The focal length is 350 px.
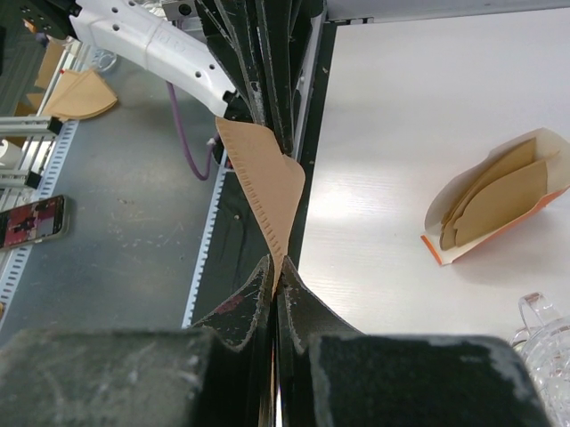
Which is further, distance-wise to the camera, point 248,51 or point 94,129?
point 94,129

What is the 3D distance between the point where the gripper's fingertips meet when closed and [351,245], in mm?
349

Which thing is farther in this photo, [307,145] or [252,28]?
[307,145]

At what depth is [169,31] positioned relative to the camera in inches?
16.23

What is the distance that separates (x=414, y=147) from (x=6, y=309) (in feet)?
2.382

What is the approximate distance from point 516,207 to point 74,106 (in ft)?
2.587

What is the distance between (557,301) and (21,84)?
265.6 centimetres

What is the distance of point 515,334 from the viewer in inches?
15.72

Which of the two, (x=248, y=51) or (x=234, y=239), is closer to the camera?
(x=248, y=51)

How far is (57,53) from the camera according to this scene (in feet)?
4.109

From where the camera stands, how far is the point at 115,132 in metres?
0.666

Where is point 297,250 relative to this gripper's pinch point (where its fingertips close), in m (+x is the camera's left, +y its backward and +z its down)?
(-0.022, -0.354, 0.029)

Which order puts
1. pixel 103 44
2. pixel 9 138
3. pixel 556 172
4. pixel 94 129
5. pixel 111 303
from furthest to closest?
pixel 9 138
pixel 94 129
pixel 111 303
pixel 103 44
pixel 556 172

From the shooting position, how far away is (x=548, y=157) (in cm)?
36.2

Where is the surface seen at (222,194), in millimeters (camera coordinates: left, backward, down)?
(100, -557, -35)

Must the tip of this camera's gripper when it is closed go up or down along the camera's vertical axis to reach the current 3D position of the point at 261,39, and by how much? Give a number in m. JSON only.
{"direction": "up", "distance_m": 0.084}

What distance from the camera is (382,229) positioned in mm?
479

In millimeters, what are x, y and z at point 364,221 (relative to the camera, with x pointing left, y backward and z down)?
(-112, -490, 6)

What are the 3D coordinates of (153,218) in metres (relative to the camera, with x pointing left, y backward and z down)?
(0.218, -0.579, 0.003)

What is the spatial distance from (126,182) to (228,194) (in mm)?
204

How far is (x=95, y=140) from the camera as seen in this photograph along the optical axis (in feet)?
2.209

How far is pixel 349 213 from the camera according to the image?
0.500 meters

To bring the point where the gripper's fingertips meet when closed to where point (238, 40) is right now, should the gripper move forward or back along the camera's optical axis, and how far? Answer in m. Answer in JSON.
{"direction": "back", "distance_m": 0.023}

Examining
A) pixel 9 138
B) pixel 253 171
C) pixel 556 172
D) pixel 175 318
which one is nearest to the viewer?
pixel 253 171

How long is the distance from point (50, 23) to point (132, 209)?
0.962 feet

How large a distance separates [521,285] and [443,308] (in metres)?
0.095

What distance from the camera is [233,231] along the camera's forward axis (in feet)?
1.742
